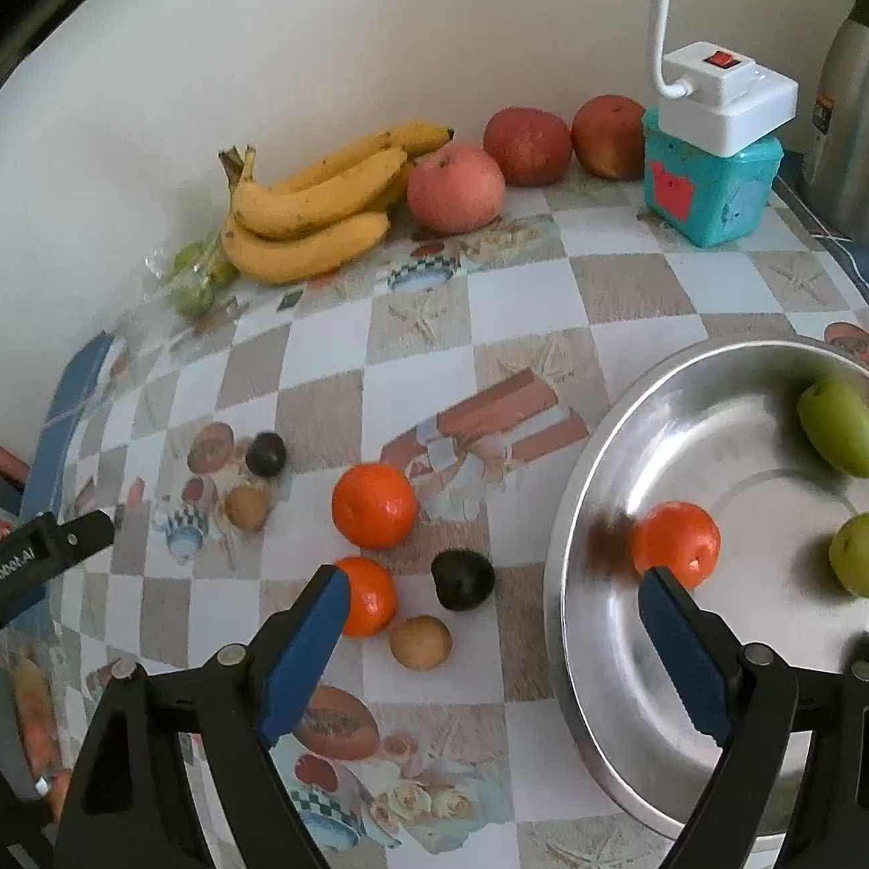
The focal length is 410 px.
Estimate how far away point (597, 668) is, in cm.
14.1
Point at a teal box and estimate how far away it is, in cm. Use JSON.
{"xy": [708, 195], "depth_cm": 19.3}
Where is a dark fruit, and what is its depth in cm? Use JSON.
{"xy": [461, 572], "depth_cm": 16.3}
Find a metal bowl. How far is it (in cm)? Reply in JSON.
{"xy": [708, 429], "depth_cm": 18.1}
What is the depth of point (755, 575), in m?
0.155
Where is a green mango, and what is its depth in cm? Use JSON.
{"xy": [838, 423], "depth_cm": 14.2}
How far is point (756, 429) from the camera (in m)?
0.178
